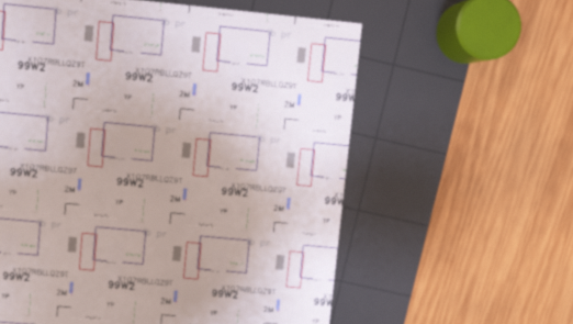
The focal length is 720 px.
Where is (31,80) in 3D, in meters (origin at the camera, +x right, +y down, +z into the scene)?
(-0.129, -0.041, 0.356)

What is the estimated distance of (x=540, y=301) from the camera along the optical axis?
39.3cm

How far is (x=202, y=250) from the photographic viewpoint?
0.372 m

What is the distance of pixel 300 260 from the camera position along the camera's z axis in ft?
1.239

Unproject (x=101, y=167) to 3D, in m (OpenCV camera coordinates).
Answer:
(-0.095, 0.003, 0.363)

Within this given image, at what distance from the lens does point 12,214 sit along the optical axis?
1.183 ft

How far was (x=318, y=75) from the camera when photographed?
0.371 m

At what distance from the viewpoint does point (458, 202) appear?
38.5cm

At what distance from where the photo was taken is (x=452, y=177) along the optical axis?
383 mm

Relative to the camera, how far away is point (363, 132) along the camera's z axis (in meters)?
0.376
